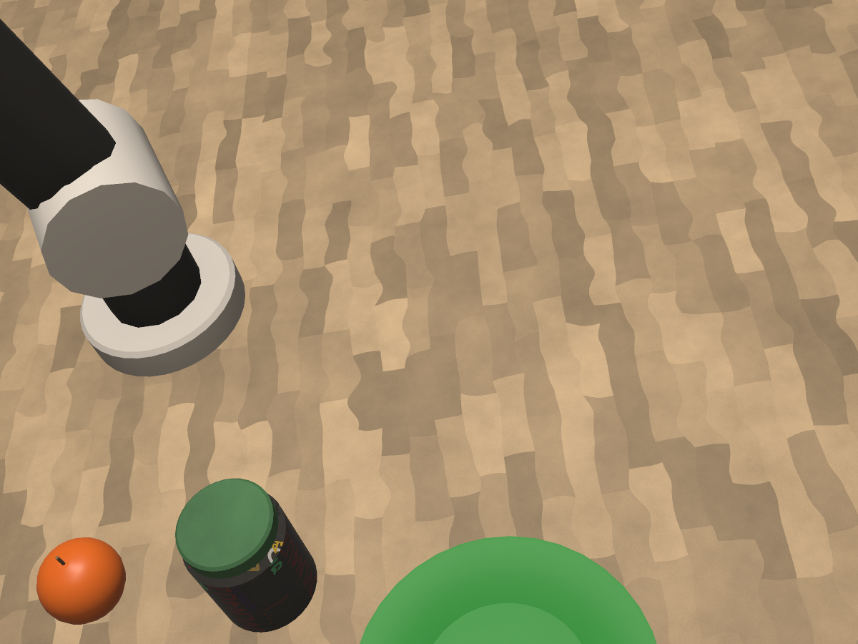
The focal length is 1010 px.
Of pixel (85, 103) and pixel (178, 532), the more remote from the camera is pixel (85, 103).
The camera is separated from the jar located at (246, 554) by 63.8 centimeters.
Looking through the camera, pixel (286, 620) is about 70.3 centimeters away.
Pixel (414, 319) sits 86.5 centimeters from the camera.
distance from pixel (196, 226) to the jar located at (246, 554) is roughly 44.0 centimeters
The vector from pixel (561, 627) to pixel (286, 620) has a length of 19.0 centimeters.
